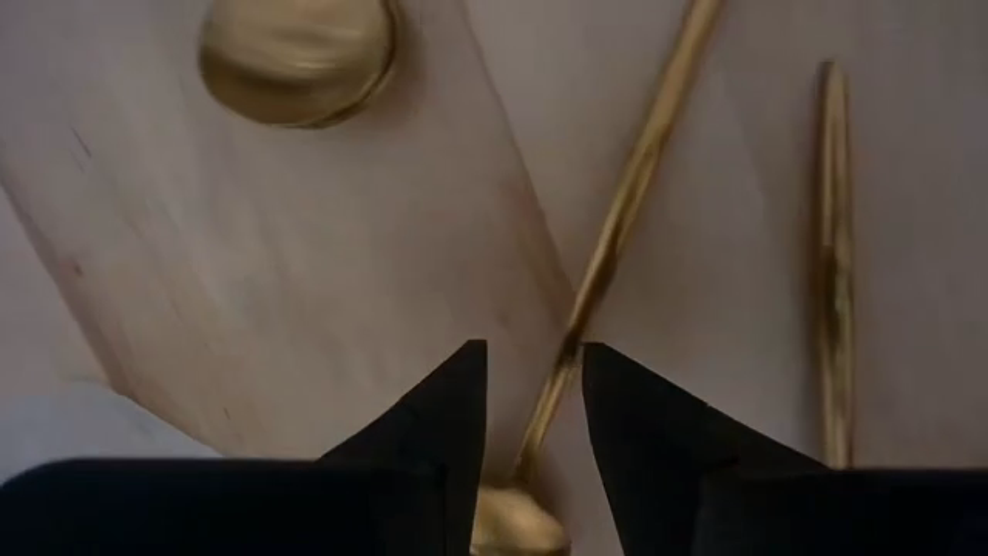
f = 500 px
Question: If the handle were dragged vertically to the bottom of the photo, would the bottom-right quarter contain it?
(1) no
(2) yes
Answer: 2

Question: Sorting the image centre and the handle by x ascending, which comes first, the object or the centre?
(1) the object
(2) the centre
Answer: 2

